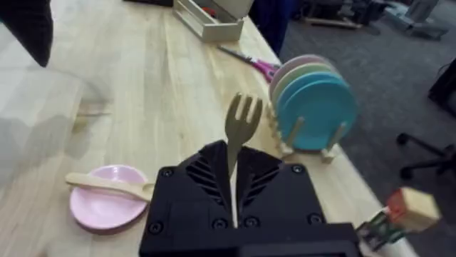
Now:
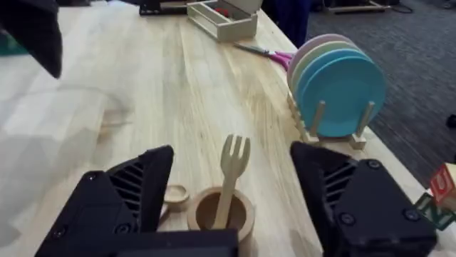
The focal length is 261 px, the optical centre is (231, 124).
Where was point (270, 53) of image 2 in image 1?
[252, 60]
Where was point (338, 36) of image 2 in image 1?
[319, 58]
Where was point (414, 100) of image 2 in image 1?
[372, 116]
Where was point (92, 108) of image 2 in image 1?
[67, 95]
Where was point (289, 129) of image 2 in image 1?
[265, 137]
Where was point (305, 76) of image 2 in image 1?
[287, 92]
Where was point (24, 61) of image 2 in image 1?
out of view
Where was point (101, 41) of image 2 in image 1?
[80, 22]
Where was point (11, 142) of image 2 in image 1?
out of view
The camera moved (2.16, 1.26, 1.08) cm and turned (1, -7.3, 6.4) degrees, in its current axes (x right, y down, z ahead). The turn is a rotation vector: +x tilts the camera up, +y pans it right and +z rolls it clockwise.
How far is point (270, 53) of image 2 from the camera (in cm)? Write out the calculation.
Match in image 1: (252, 60)
Lens distortion: small
Without the rotation = (252, 60) rotated by (-1, 7.3, -6.4) degrees = (279, 60)
Parallax in x = 279 - 270 = 9 px, too small to triangulate
Estimated depth ~ 57.9 cm
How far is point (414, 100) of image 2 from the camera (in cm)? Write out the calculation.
Match in image 1: (372, 116)
Lens distortion: small
Without the rotation = (372, 116) rotated by (-1, 7.3, -6.4) degrees = (416, 101)
Parallax in x = 416 - 414 = 2 px, too small to triangulate
Estimated depth ~ 202.1 cm
